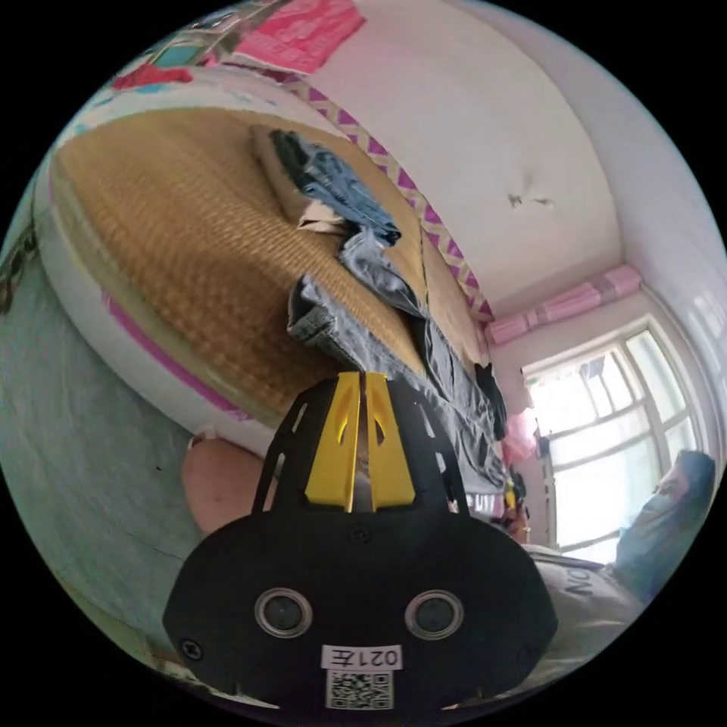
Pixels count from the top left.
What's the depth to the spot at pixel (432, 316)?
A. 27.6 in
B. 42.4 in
B. 42.4 in
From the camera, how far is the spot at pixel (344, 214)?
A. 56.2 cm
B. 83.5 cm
A. 56.2 cm
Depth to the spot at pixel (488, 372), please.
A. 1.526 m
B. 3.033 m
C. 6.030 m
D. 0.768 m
A. 1.526 m
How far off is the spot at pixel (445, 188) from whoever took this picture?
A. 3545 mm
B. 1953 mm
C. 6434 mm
B. 1953 mm
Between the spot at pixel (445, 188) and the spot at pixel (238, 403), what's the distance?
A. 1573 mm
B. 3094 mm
B. 3094 mm
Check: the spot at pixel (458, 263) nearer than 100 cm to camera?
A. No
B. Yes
A. No
